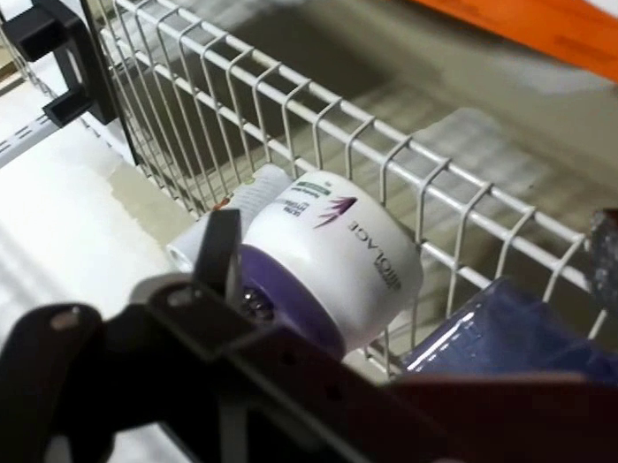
From the image, the width of the white jar at [329, 252] is estimated at 96 mm.
The z-distance from the camera to the white jar at [329, 252] is 353 mm.
